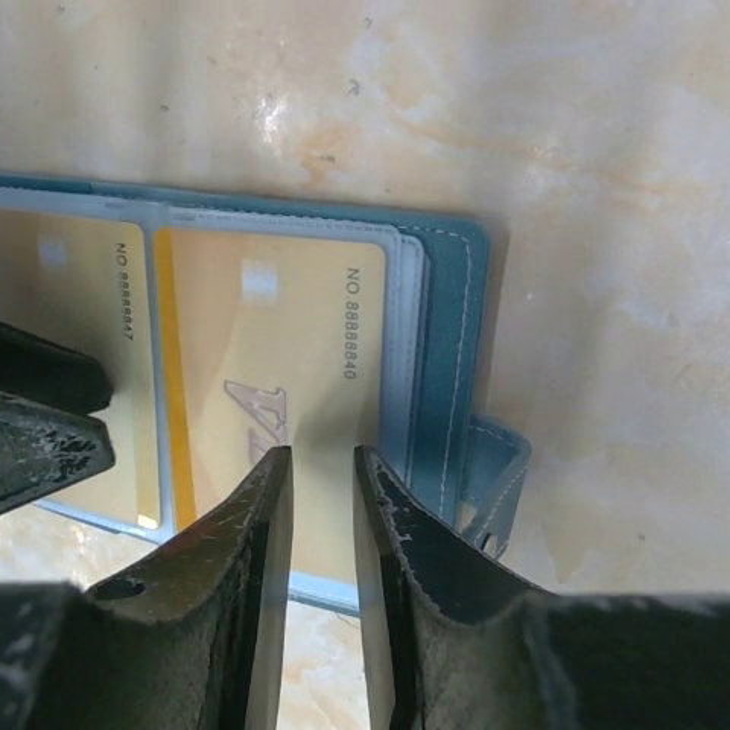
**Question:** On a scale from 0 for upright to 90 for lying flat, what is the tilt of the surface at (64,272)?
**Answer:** 87°

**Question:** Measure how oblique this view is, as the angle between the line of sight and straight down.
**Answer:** 28°

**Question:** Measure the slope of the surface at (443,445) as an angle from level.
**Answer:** 5°

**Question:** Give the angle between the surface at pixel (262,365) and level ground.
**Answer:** 5°

